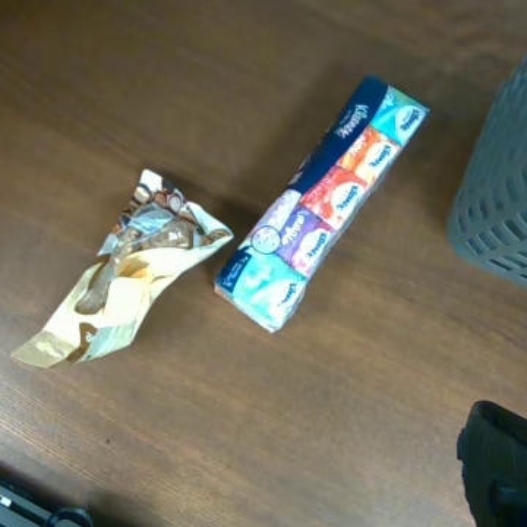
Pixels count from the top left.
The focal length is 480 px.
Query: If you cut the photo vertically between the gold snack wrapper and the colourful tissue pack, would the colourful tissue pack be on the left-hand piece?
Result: no
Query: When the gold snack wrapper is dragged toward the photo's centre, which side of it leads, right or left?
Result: right
